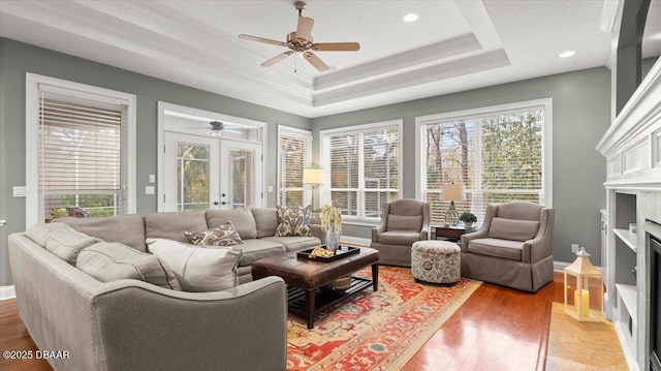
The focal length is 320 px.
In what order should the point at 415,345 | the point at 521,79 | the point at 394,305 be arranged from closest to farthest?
the point at 415,345
the point at 394,305
the point at 521,79

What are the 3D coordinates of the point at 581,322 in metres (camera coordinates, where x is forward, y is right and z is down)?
(2.74, 2.13, 1.16)

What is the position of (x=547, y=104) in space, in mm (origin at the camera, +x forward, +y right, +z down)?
(4426, 2972, -1101)

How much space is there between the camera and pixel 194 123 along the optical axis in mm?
5137

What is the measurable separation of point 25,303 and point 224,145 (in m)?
3.66

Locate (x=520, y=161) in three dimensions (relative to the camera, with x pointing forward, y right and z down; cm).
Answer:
(470, 275, -34)

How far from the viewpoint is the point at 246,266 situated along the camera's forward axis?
3459 millimetres

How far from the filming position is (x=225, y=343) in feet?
4.60

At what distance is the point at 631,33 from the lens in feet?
8.20

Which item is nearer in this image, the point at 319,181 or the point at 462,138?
the point at 462,138

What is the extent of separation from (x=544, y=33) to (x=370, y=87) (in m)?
2.59

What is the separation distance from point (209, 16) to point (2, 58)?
2088 millimetres

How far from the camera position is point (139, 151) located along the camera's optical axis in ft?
14.3

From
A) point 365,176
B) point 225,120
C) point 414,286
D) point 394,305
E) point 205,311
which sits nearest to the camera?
point 205,311

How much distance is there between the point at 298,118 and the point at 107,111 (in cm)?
347

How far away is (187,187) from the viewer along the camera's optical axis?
196 inches

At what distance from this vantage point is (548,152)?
442 centimetres

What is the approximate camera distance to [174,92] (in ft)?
15.5

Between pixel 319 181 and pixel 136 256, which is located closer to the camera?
pixel 136 256

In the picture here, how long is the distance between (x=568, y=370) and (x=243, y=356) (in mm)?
2044

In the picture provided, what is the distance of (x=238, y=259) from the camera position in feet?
5.27

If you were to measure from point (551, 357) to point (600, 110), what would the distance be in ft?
11.2
